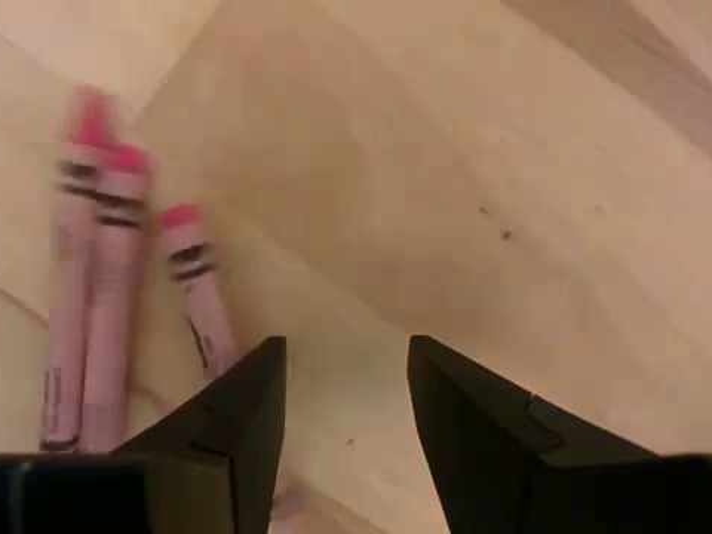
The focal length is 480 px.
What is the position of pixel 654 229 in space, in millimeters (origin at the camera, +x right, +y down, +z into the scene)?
(71, -9, 122)

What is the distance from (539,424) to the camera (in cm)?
6.8

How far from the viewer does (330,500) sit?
11.6 centimetres

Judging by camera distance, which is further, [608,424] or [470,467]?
[608,424]

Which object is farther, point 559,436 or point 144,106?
point 144,106

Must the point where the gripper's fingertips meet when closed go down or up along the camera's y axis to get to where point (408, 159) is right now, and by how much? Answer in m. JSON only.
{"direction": "up", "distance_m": 0.043}

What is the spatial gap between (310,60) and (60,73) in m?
0.054

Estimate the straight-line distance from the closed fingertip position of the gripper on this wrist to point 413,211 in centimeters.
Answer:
3.5

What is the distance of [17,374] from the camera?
0.333ft

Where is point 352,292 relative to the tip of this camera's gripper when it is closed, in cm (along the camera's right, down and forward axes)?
(0.0, -1.3, 0.2)

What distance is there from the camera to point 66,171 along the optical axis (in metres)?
0.099

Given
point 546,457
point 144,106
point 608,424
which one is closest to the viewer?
point 546,457

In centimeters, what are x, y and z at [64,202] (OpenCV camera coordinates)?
(-6.4, -1.4, 9.9)

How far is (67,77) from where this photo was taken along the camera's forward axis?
9.7 centimetres

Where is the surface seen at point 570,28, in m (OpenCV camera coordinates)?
(0.048, -0.054, 0.113)

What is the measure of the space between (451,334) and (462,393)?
37 mm

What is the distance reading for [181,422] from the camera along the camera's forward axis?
0.063 metres

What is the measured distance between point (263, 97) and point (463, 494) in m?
0.087

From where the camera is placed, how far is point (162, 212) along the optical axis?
10.3 cm

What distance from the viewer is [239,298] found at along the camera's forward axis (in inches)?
4.24

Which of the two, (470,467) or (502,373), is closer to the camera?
(470,467)

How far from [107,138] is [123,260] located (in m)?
0.027

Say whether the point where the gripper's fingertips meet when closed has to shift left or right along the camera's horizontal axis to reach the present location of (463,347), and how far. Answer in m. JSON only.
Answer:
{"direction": "right", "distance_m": 0.026}

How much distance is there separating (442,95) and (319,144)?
0.098 feet

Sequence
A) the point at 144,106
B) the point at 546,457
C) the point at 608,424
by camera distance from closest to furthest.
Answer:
the point at 546,457 → the point at 144,106 → the point at 608,424

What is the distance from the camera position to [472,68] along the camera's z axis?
4.36 inches

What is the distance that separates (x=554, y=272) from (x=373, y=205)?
0.152 ft
